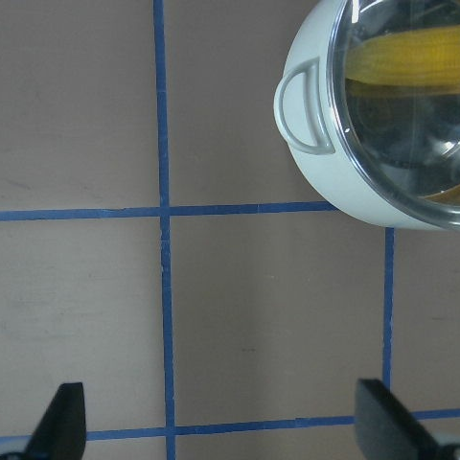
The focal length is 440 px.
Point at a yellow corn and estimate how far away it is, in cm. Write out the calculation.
Location: (425, 57)
Opposite edges: (409, 85), (411, 31)
Size in pixels = √((411 - 409)² + (85 - 31)²) = 54 px
Actual size ≈ 4.5 cm
Depth = focal length × actual size / size in pixels = 440 × 4.5 / 54 = 36.7 cm
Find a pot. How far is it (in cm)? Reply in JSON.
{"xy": [380, 95], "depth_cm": 40.9}
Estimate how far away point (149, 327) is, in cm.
46.8
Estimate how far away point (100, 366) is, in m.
0.469
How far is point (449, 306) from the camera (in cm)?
48.6
